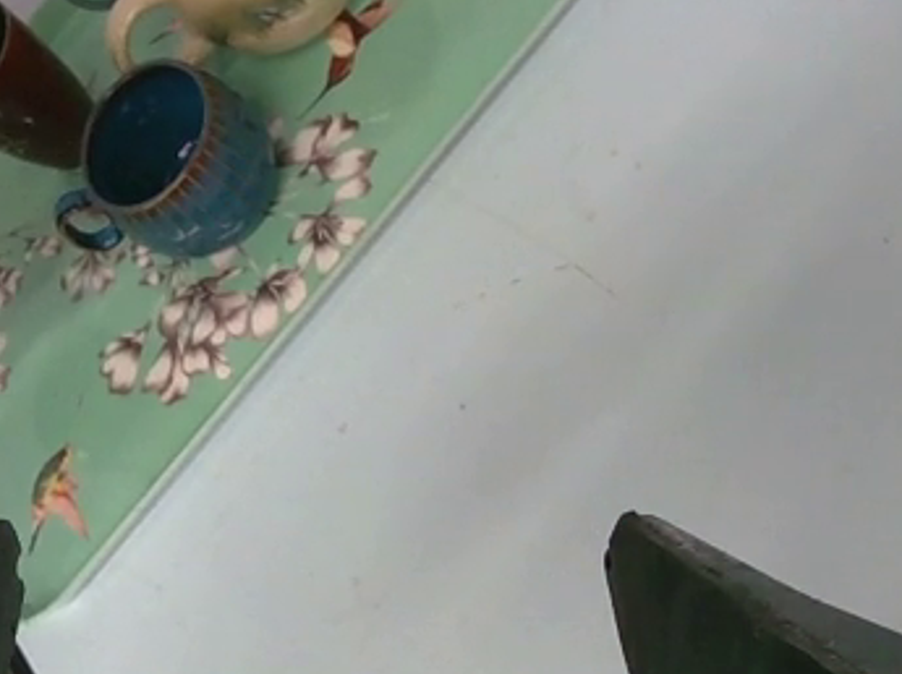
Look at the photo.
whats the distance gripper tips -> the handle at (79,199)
36.8 centimeters
